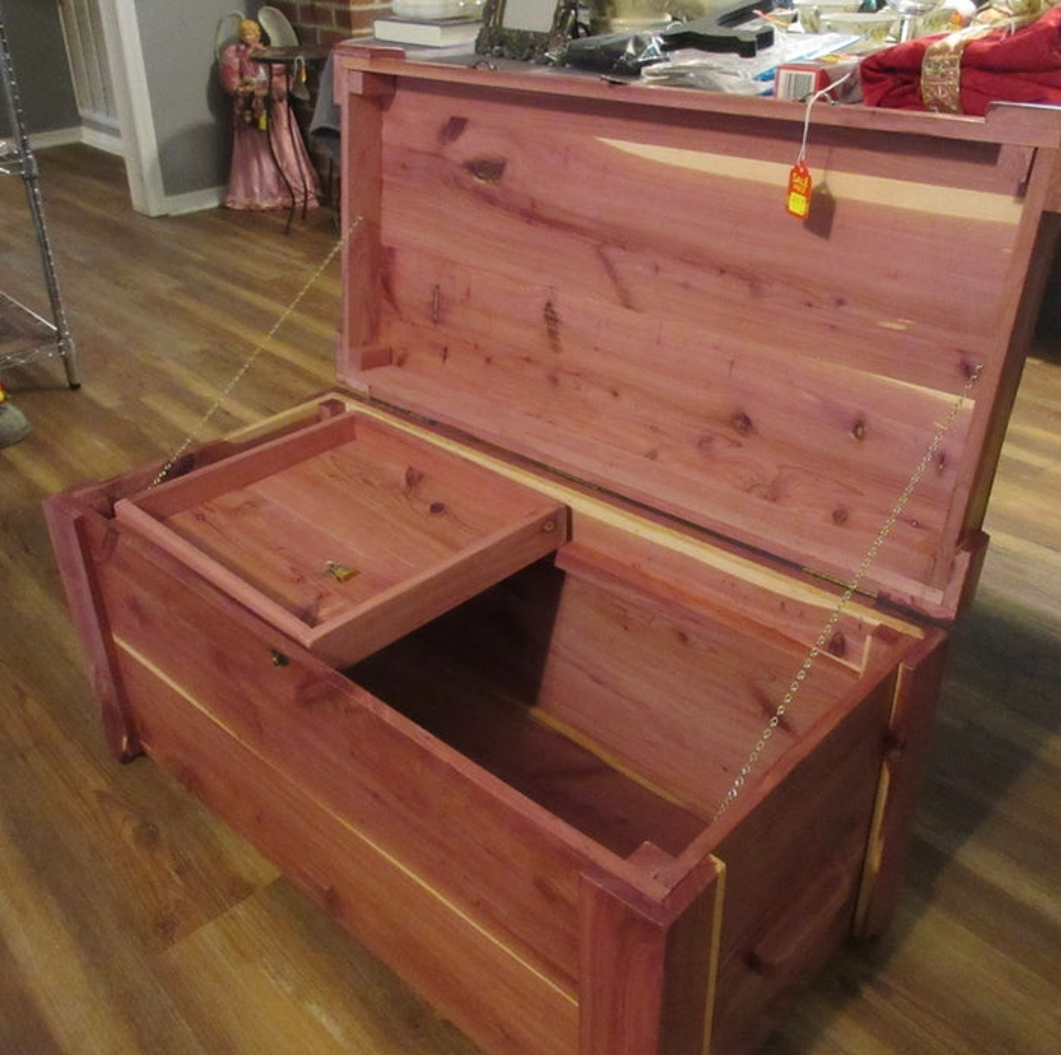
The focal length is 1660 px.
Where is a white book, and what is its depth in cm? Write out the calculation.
Pixel: (428, 31)
Edges: (373, 31), (478, 31)
Span in pixels = 478 - 373 = 105 px
Physical span ≈ 20.4 cm
Distance = focal length * physical span / span in pixels = 1660 * 20.4 / 105 = 322.5 cm
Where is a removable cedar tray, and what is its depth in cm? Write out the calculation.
Pixel: (349, 531)
Edges: (118, 519), (564, 537)
Span in pixels = sqrt((564 - 118)^2 + (537 - 519)^2) = 446 px
Physical span ≈ 56.2 cm
Distance = focal length * physical span / span in pixels = 1660 * 56.2 / 446 = 209.2 cm
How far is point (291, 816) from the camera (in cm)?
198.0
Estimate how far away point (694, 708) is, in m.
2.057
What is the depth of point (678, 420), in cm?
201.7
